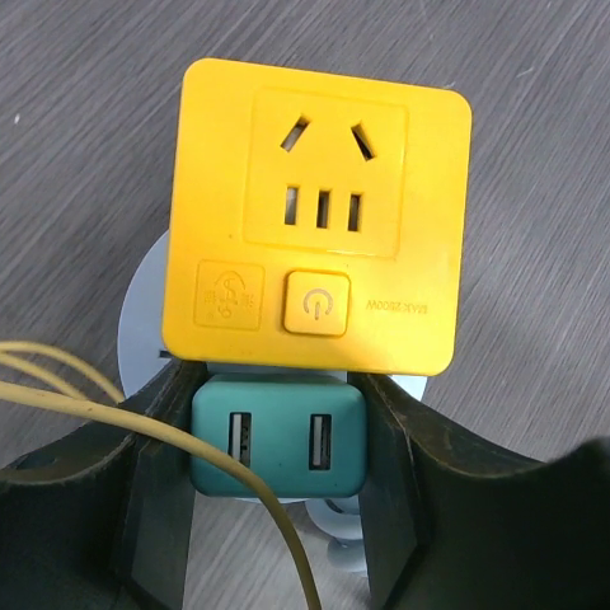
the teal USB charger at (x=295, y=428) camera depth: 4 inches
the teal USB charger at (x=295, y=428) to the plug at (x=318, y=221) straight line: 2 inches
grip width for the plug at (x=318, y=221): 2 inches
